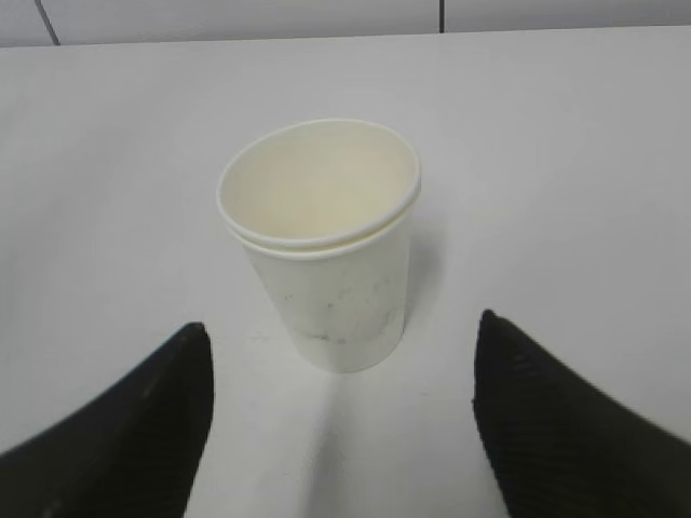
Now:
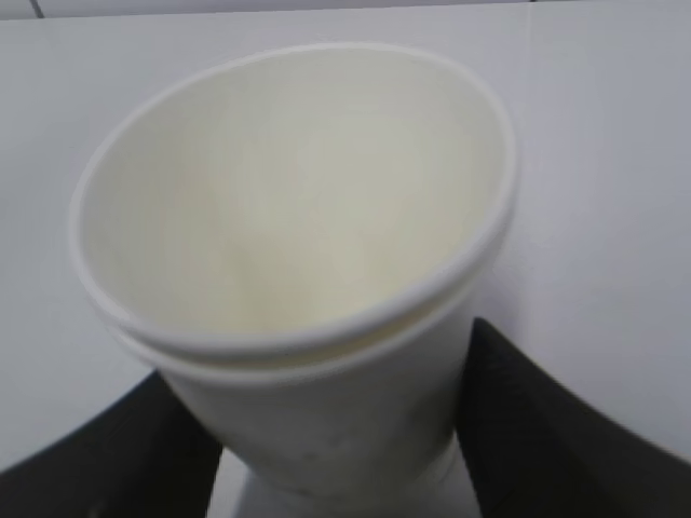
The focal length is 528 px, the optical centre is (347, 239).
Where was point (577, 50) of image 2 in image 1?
[465, 70]
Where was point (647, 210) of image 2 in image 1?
[489, 169]
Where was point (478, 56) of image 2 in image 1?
[401, 75]
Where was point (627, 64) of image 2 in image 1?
[496, 80]
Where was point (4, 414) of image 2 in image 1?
[129, 294]
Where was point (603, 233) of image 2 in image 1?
[463, 182]
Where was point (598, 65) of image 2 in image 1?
[477, 81]
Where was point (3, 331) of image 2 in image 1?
[112, 255]
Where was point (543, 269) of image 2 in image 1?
[429, 202]
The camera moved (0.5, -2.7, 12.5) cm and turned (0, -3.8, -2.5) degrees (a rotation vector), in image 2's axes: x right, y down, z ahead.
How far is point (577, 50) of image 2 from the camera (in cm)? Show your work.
Same point in image 1: (465, 70)
Lens distortion: small
With the camera's turn undone = (465, 70) rotated by (0, 3.8, 2.5) degrees = (510, 73)
Parallax in x = 510 − 577 = -67 px
Pixels from centre = 510 − 347 = 163 px
Depth = (focal length × move right − pixels from centre × move ahead) / parallax = (528 × 0.5 − 163 × 12.5) / (-67) = (264 − 2037.5) / (-67) = -1773.5 / (-67) = 26.5 cm
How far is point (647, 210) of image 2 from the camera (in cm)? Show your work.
Same point in image 1: (489, 169)
Lens distortion: small
With the camera's turn undone = (489, 169) rotated by (0, 3.8, 2.5) degrees = (530, 175)
Parallax in x = 530 − 647 = -117 px
Pixels from centre = 530 − 347 = 183 px
Depth = (focal length × move right − pixels from centre × move ahead) / parallax = (528 × 0.5 − 183 × 12.5) / (-117) = (264 − 2287.5) / (-117) = -2023.5 / (-117) = 17.3 cm
